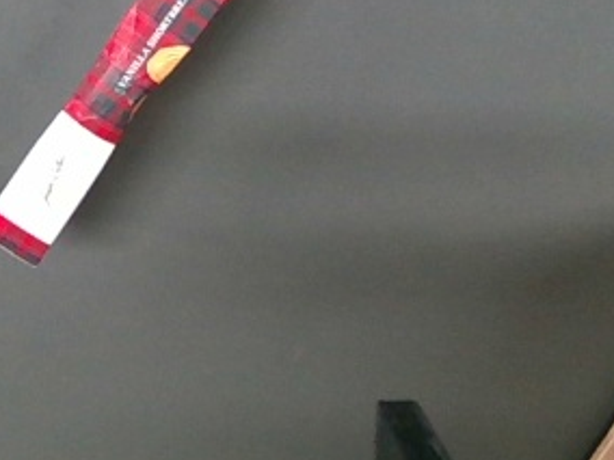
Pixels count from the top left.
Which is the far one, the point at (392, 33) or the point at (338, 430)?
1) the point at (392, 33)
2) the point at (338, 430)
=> 2
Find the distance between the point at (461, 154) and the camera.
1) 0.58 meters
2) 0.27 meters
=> 1
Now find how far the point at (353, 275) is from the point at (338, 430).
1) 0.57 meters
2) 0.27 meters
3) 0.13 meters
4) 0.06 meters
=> 3
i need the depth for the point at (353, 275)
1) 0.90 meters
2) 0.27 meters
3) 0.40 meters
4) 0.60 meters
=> 4
